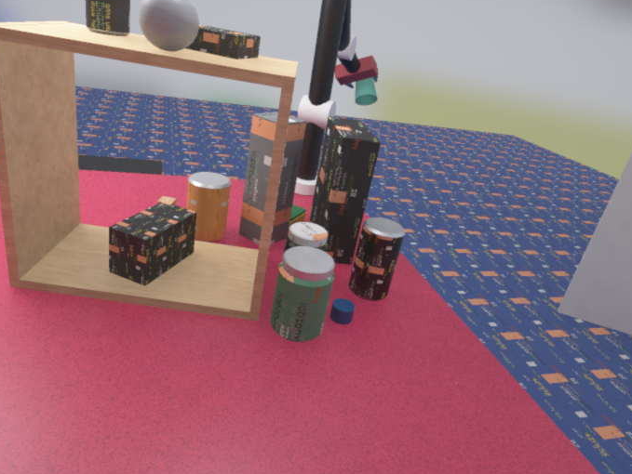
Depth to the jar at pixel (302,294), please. Approx. 576 mm.
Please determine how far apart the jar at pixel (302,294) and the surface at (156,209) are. Approx. 283 mm.
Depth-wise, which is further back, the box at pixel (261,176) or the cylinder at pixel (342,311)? The box.
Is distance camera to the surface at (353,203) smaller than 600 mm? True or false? False.
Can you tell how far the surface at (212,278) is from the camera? Approx. 691 mm.
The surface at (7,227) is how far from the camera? Approx. 570 mm.
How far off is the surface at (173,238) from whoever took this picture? Approx. 674 mm.
